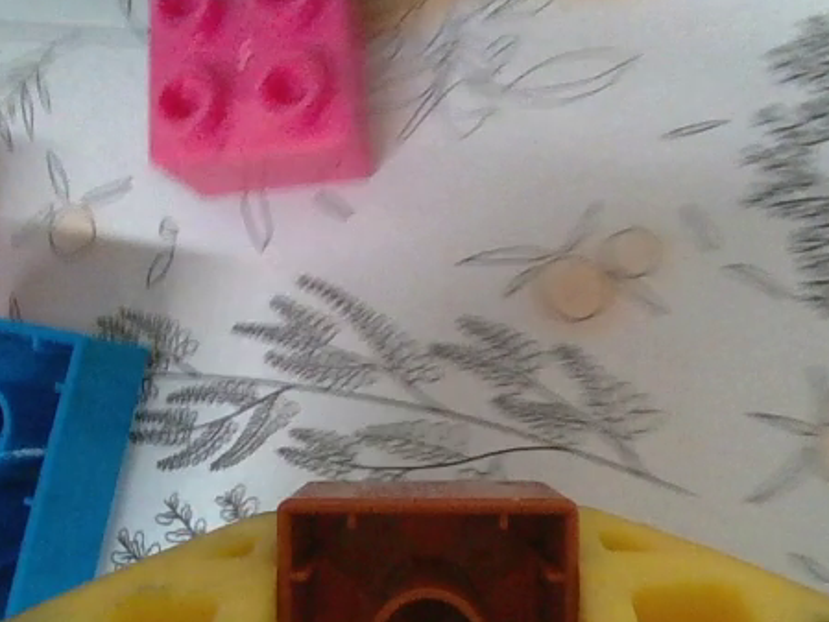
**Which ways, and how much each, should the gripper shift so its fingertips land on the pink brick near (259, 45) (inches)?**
My fingers reach the pink brick near (259, 45) once I move 1.0 inches to the left, 2.2 inches up and 1.8 inches forward.

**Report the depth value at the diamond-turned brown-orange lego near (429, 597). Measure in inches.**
In camera coordinates, the diamond-turned brown-orange lego near (429, 597) has a depth of 2.8 inches.

